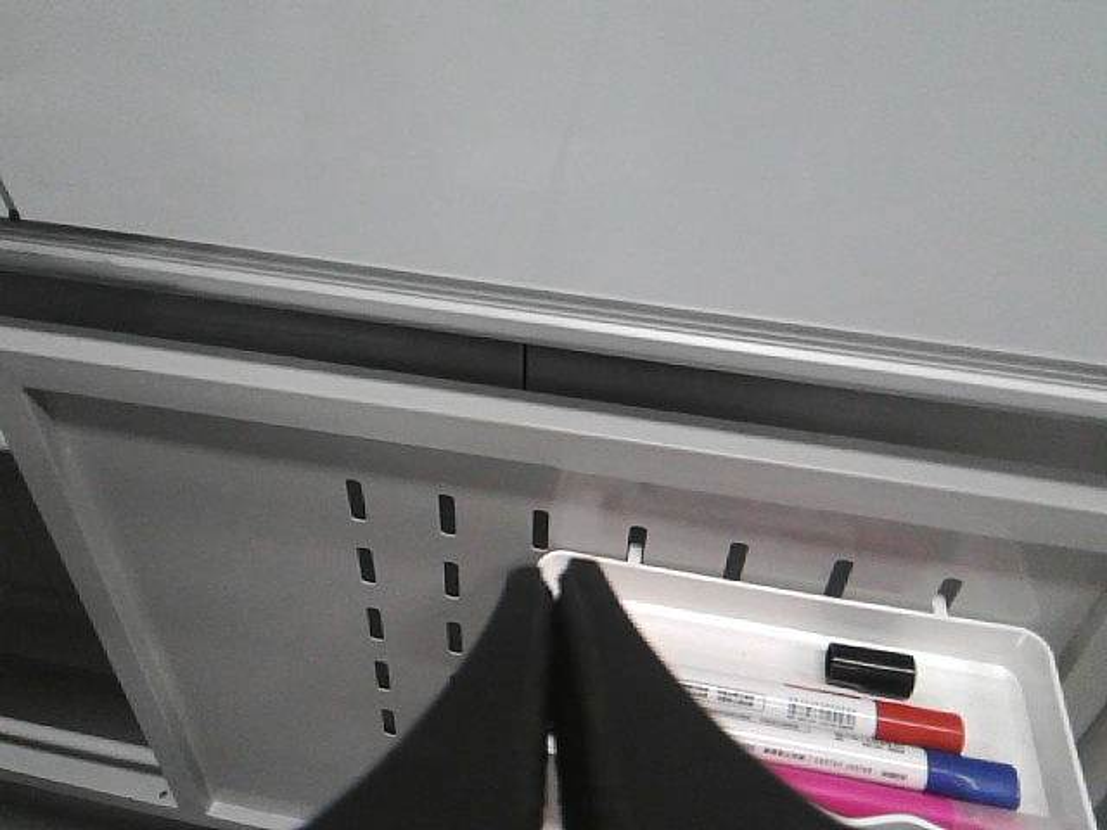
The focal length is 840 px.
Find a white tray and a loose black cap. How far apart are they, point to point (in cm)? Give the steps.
White tray: at (1021, 664), depth ≈ 34.2 cm
Loose black cap: at (869, 668), depth ≈ 34.4 cm
Gap in the image plane ≈ 6.0 cm
Depth gap = 34.4 − 34.2 = 0.2 cm
Distance = √(gap in the image plane² + depth gap²) = √(6.0² + 0.2²) = 6.0 cm
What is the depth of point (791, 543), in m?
0.343
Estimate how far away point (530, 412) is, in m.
0.315
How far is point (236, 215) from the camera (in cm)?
28.3
